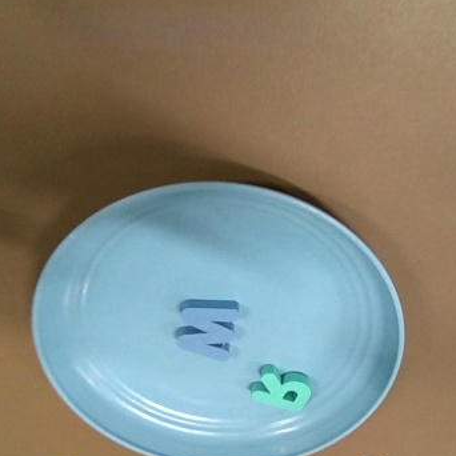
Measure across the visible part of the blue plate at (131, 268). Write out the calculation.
Actual span: about 19.2 cm
Edges: (32, 325), (403, 325)
Apparent span = 403 - 32 = 371 px
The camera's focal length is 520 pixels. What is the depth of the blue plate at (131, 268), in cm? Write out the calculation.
Distance from the camera = focal length * actual span / apparent span = 520 * 19.2 / 371 = 26.9 cm
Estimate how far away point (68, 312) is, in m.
0.28
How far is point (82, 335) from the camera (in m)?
0.29
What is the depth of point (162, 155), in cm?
24.1
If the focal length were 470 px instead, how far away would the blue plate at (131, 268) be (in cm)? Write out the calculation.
Distance from the camera = focal length * actual span / apparent span = 470 * 19.2 / 371 = 24.3 cm
